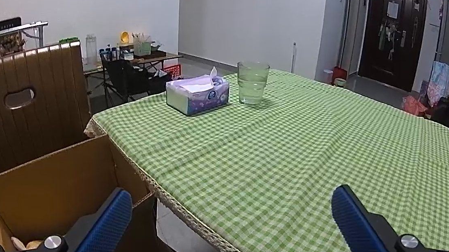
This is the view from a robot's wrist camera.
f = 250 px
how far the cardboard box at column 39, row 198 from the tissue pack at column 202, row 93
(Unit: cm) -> 43.4 cm.
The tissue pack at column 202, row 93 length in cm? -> 16.1 cm.
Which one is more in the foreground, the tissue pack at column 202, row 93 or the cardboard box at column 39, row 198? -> The cardboard box.
